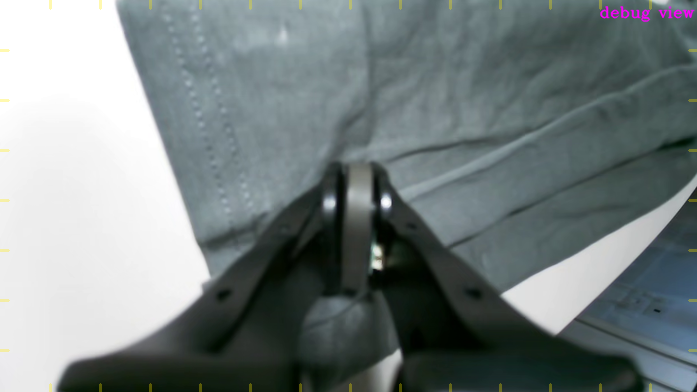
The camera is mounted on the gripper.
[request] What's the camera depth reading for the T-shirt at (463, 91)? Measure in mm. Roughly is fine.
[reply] 147 mm.
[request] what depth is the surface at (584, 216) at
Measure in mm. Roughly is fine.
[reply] 195 mm.
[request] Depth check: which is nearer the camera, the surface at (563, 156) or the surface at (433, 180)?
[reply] The surface at (433, 180).
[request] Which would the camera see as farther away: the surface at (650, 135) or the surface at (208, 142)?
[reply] The surface at (650, 135).
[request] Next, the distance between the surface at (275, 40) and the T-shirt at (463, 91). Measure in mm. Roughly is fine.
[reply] 91 mm.
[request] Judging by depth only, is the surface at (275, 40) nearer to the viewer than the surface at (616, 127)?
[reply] Yep.
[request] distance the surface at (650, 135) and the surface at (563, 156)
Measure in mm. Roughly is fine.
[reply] 89 mm.
